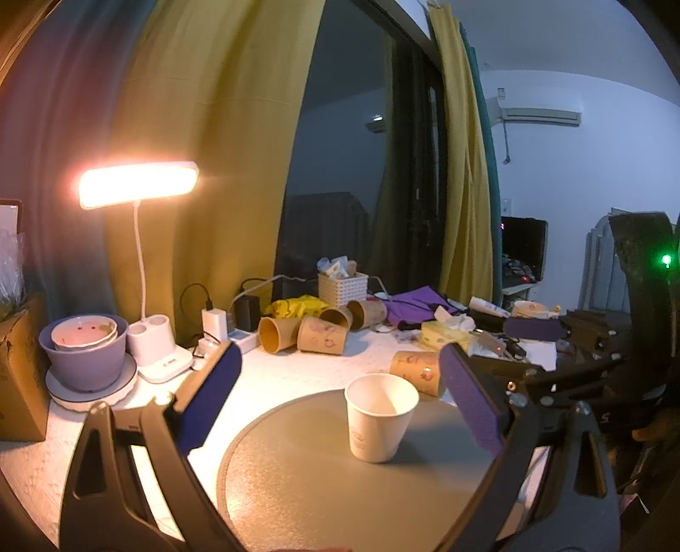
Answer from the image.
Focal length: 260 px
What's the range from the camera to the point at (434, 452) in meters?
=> about 0.230 metres
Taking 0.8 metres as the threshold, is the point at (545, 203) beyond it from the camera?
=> yes
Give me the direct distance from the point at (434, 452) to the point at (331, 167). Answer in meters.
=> about 0.962 metres
